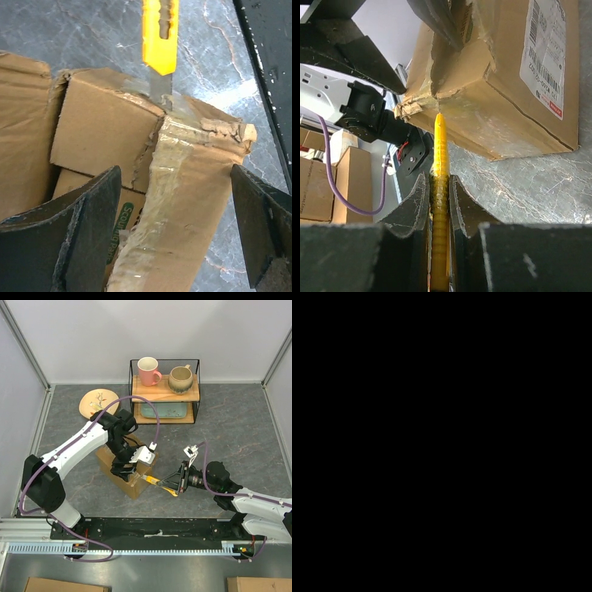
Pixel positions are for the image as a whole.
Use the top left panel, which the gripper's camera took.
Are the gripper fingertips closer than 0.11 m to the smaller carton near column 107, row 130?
yes
